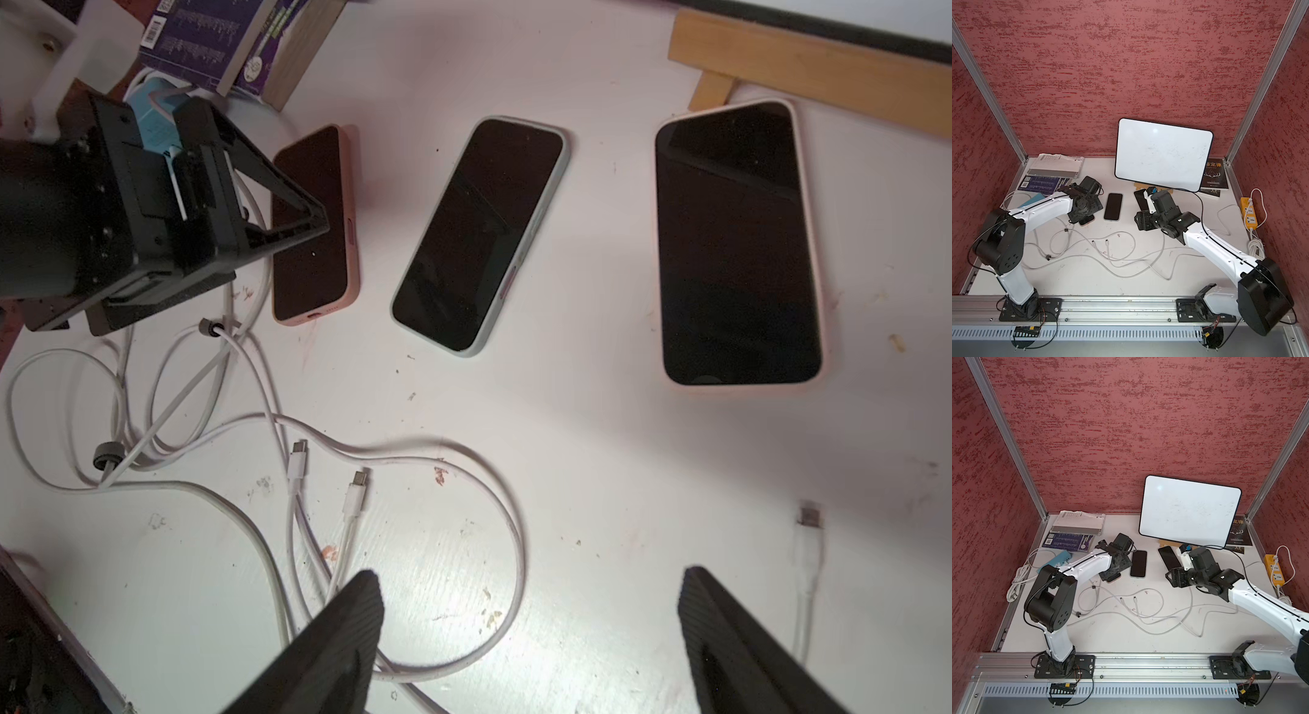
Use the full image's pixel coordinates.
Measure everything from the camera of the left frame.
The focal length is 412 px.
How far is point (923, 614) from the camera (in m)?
0.17
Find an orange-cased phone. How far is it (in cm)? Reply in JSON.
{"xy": [319, 276], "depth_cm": 31.1}
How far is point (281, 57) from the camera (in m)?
0.36
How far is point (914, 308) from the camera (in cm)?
19.3
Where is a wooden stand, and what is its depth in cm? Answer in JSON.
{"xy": [886, 83], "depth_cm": 16.7}
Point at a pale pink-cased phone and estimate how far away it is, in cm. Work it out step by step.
Location: (739, 241)
Opposite edges: (725, 105), (748, 389)
Apparent span = √((748 − 725)² + (389 − 105)²) = 285 px
Physical span ≈ 15.2 cm
Distance from the camera = focal length × physical span / apparent span = 412 × 15.2 / 285 = 22.0 cm
